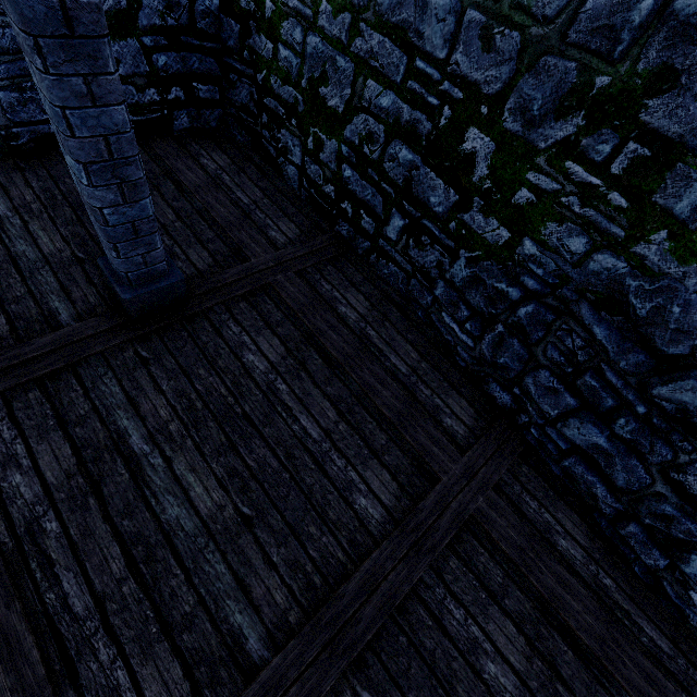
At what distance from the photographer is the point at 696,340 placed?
7.57ft

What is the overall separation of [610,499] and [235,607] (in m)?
3.09

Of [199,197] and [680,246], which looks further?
[199,197]

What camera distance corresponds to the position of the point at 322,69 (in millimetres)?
3619

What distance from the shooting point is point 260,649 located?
7.18 feet

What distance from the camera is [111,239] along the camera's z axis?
2.58m

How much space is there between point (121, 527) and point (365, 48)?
437 cm

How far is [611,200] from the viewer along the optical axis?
2350 millimetres

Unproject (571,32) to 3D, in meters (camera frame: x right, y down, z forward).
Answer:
(1.36, -1.93, 2.13)

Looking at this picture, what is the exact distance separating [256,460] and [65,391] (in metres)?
1.60

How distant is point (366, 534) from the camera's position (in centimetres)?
270

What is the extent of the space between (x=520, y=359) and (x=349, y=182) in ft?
8.91

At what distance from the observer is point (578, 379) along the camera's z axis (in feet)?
9.66

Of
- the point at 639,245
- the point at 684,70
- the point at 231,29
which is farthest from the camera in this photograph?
the point at 231,29

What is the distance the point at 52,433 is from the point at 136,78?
4.26 m

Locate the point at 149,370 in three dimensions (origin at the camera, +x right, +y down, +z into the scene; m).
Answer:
(-1.72, 0.19, 3.02)

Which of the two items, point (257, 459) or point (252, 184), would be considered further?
point (252, 184)

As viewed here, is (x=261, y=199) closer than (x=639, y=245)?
No

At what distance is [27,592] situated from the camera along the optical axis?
6.85ft

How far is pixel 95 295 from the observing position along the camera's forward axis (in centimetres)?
327

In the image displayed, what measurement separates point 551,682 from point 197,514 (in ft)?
9.07

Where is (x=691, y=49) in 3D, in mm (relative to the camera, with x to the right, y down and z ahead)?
(1795, -1567, 1826)

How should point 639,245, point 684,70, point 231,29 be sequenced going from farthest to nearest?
1. point 231,29
2. point 639,245
3. point 684,70
